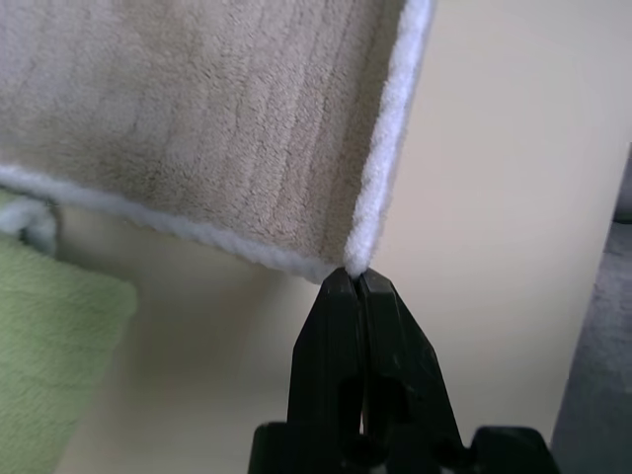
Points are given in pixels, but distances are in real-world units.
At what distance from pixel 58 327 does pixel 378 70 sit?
0.456 feet

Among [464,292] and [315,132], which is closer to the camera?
[315,132]

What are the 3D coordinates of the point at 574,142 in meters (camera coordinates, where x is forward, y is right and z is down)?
(0.192, 0.129, -0.049)

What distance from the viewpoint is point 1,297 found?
0.390 feet

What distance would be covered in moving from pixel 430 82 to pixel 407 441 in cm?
15.8

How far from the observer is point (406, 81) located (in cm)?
11.7

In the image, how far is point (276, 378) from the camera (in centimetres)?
17.8

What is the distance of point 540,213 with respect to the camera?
0.637ft

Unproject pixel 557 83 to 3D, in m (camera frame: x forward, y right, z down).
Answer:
(0.187, 0.117, -0.076)

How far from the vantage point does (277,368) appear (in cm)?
17.8

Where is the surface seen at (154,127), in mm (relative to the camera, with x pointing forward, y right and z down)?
(136, -57, -39)

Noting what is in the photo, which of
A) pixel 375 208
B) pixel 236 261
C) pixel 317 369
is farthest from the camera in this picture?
pixel 236 261

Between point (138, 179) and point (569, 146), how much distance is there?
0.651 feet

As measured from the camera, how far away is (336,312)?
0.089 metres

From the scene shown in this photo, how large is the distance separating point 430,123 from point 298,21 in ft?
0.245

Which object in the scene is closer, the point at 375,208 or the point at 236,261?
the point at 375,208

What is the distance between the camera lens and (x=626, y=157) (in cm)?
19.9

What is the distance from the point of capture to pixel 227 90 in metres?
0.137

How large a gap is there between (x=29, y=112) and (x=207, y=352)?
0.372ft

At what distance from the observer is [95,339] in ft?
0.431

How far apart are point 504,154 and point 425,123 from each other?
43 mm

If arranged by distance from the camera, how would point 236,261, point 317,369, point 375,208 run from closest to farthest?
1. point 317,369
2. point 375,208
3. point 236,261

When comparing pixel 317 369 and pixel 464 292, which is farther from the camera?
pixel 464 292
